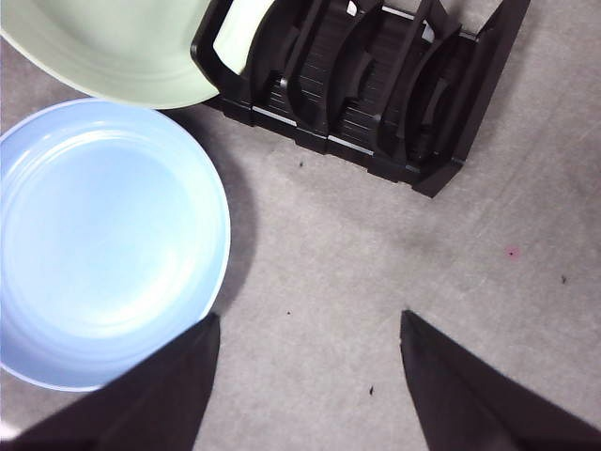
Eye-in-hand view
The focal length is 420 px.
Q: How much distance separates the camera from the surface at x=492, y=326 (cm)?
A: 28.6 cm.
Q: What's the distance from my viewpoint to the table at pixel x=376, y=255 (cm)?
A: 29.9 cm.
Q: Can you tell how far the surface at x=105, y=57 is from the camera (cm)?
A: 26.8 cm.
Q: What distance separates the surface at x=579, y=192 from the camera (cm)?
A: 29.3 cm.
Q: How far back from the lens is the surface at x=437, y=52 (cm)?
A: 28.6 cm.
Q: What distance is the surface at x=361, y=423 from the camera at (cm)?
A: 28.4 cm.
Q: What's the distance to the surface at x=406, y=57 from the camera position (cm)?
A: 23.8 cm.
